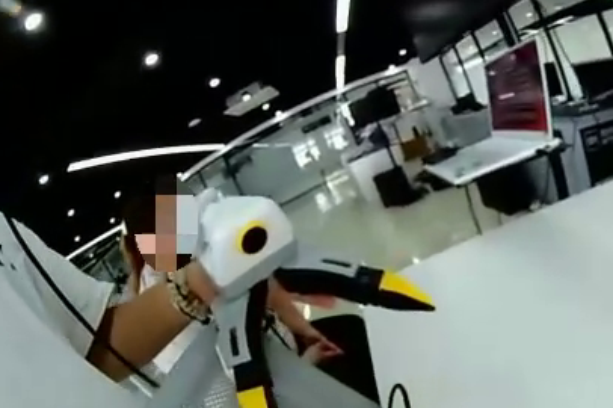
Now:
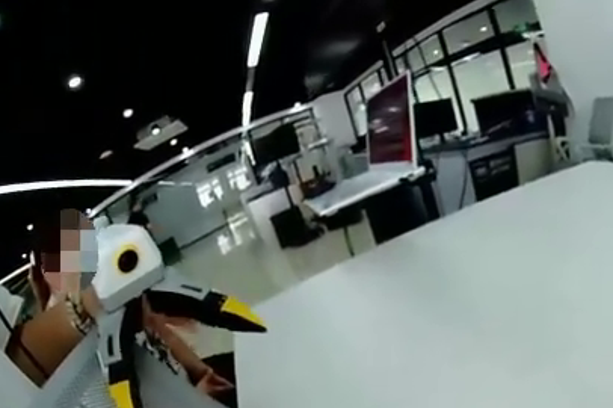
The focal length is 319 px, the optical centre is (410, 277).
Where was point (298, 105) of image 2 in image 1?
[392, 67]
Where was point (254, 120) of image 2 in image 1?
[348, 83]
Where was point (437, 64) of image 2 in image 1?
[531, 26]
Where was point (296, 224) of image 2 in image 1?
[400, 184]
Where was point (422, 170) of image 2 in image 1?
[557, 141]
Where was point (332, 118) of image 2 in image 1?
[429, 80]
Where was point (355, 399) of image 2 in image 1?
[518, 401]
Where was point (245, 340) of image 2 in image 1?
[377, 319]
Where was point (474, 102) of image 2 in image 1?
[575, 66]
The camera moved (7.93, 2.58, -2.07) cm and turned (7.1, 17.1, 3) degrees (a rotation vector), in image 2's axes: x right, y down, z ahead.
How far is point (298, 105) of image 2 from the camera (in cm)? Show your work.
Same point in image 1: (392, 67)
Lens distortion: too large to triangulate
Estimated depth ≈ 468.2 cm
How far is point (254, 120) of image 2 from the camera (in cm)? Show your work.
Same point in image 1: (348, 83)
Lens distortion: too large to triangulate
Estimated depth ≈ 447.9 cm
